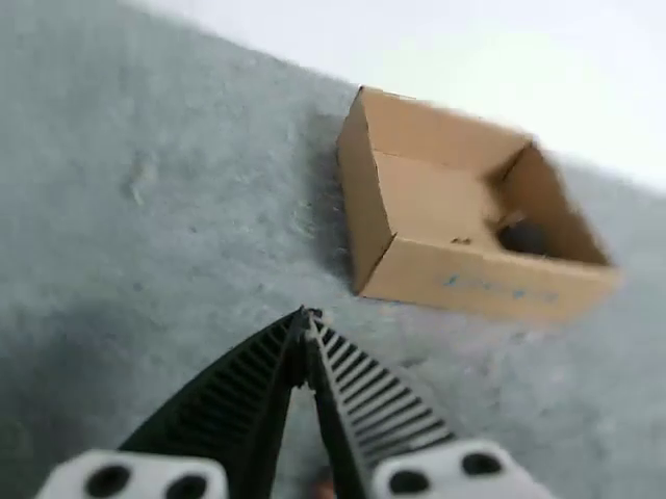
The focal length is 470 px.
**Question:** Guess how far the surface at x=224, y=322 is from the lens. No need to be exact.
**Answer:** It's about 0.23 m away.

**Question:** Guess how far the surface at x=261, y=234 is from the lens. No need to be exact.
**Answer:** It's about 0.28 m away.

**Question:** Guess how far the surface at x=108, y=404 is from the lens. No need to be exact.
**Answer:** It's about 0.19 m away.

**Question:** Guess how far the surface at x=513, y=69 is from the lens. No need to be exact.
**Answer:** It's about 0.42 m away.

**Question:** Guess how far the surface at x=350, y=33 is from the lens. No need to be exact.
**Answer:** It's about 0.41 m away.

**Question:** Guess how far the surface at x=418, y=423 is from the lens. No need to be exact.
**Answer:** It's about 0.09 m away.

